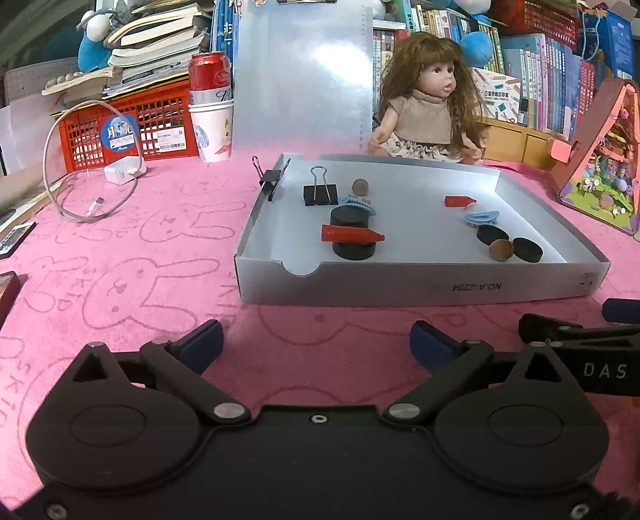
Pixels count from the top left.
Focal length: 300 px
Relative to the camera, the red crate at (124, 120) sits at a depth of 45.0 centimeters.
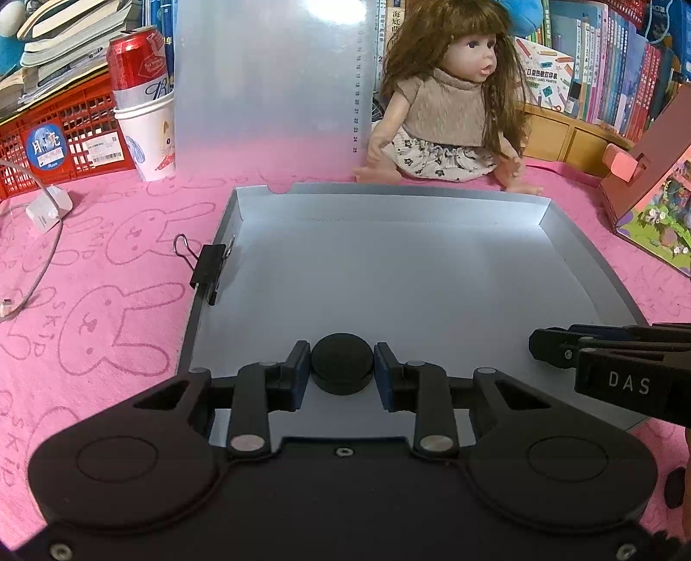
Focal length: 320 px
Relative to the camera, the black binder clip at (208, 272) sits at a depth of 17.3 centimeters.
